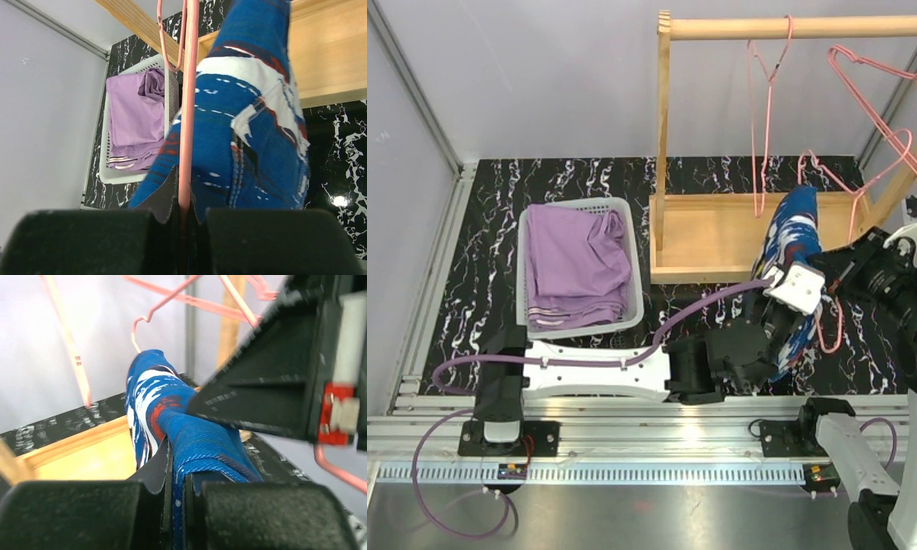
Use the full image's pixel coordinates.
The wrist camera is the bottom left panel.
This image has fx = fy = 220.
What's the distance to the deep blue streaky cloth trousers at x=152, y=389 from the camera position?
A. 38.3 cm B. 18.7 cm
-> B.
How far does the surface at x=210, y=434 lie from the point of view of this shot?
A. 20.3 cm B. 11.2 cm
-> B.
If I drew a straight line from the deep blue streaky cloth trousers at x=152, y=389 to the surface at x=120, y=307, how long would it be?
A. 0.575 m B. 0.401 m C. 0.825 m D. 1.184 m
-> A.
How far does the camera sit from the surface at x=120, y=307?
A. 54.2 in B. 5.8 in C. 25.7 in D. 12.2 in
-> C.
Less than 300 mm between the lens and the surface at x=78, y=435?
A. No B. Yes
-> A.
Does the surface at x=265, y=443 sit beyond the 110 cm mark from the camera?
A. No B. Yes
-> A.
